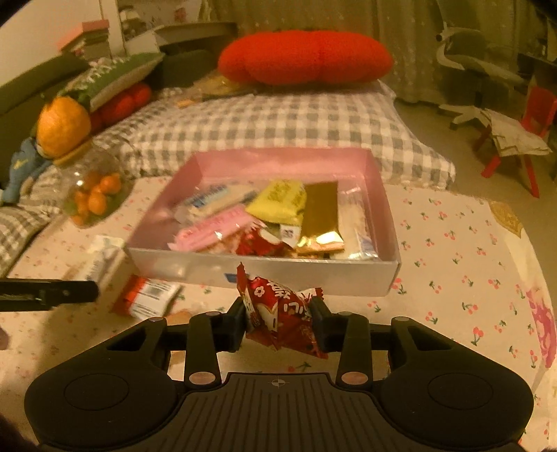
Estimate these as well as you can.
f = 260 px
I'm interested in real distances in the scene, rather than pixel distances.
The spot at <495, 222> and the spot at <338, 226> sit about 23.3 cm from each other.
The spot at <225, 177> is at a depth of 37.4 cm.
As the crow flies, the spot at <80, 219> to the spot at <225, 177> is 25.8 cm.
Looking through the camera, the spot at <397, 119> is about 35.8 cm away.
Between the spot at <338, 226> and the spot at <165, 349>, the more distant from the lens is the spot at <338, 226>.
Given the spot at <80, 219> and the spot at <305, 397>, the farther one from the lens is the spot at <80, 219>.
The depth of the spot at <495, 222> is 25.6 cm.
